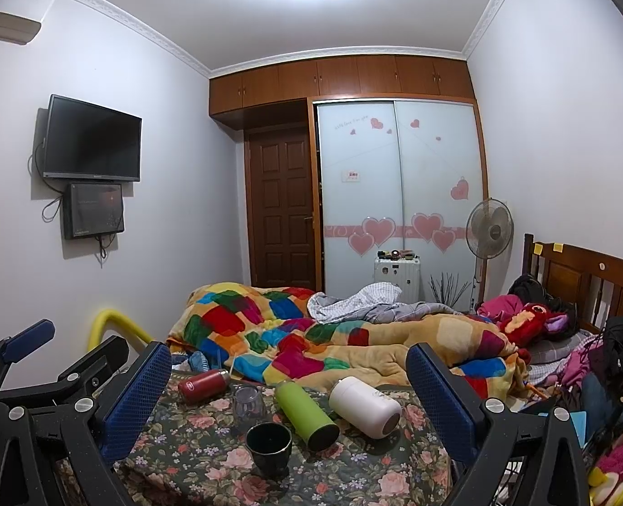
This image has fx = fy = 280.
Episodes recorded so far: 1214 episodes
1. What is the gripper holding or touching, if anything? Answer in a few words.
Nothing, it's empty.
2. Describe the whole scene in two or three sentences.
This is a bedroom with white walls, a wooden door and a sliding wardrobe decorated with pink hearts. A bed with a colourful patchwork blanket is in the middle, with clothes piled up on the right and a screen mounted on the left wall. In front, between dark gripper fingers, several cups and bottles sit on a dark floral cloth.
3. How far apart, point to point, are the red flask at pixel x=203, y=386 and pixel x=348, y=471, in m?
0.364 meters
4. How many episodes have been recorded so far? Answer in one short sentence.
So far, 1214 episodes have been recorded.
5. From the camera, how far is pixel x=333, y=87, in m?
2.150 meters
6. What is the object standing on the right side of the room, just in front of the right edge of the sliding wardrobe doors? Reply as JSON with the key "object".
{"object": "fan"}
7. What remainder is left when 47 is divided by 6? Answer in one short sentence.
The remainder is 5.
